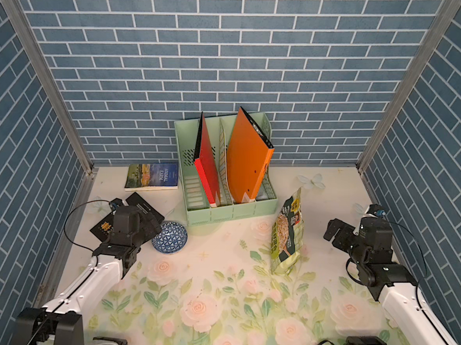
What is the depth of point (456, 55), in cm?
79.3
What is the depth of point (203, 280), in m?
0.914
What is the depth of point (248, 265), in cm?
94.7
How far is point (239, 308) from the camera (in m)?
0.860
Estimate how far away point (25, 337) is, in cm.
41.6
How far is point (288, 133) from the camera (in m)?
1.136
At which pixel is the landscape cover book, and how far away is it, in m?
(140, 176), 1.180 m
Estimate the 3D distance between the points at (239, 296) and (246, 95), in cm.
67.2
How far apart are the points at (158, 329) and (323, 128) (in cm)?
91.7
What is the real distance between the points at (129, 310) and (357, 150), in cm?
107.2
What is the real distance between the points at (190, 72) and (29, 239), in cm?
72.7
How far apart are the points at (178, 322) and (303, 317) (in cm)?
36.6
